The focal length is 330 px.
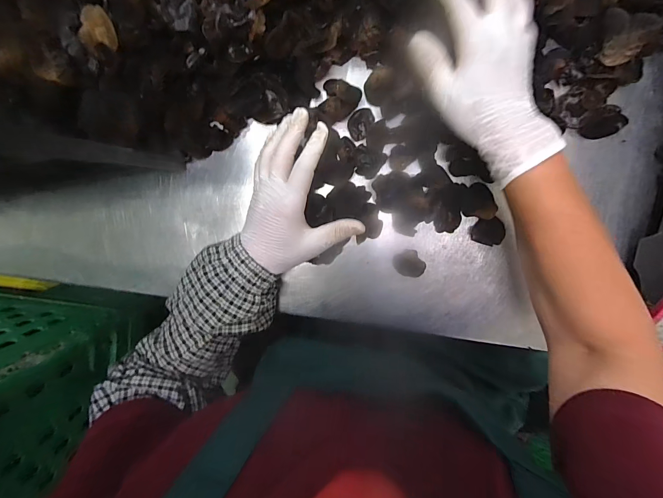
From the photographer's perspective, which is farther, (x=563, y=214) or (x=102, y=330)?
(x=102, y=330)

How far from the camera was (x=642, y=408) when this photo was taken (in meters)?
0.21

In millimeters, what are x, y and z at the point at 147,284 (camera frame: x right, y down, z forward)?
(-208, 39, 376)

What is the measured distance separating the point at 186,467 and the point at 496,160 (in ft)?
1.01

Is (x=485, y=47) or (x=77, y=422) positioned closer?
(x=485, y=47)

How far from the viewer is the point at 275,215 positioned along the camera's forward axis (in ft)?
0.96

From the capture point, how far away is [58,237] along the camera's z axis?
375mm

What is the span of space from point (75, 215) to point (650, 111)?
62.1 centimetres

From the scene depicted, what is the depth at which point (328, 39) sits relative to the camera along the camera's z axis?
29.9cm

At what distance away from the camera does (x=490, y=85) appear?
0.821ft

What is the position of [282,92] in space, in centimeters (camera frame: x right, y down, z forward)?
(-4.8, -15.2, 31.7)

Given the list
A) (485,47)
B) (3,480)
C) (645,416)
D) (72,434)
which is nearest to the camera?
(645,416)

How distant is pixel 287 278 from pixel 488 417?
0.28 metres

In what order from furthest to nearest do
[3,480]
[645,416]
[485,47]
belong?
1. [3,480]
2. [485,47]
3. [645,416]

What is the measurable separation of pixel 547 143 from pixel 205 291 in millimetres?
311

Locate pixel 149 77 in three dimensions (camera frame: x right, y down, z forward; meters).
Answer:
(-0.157, -0.149, 0.282)

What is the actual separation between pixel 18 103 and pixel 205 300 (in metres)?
0.21

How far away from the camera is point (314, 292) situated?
375mm

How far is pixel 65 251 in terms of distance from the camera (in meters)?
0.38

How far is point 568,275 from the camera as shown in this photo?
0.26 meters

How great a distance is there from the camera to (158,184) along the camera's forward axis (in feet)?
1.17

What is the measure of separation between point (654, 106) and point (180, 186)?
0.51 metres
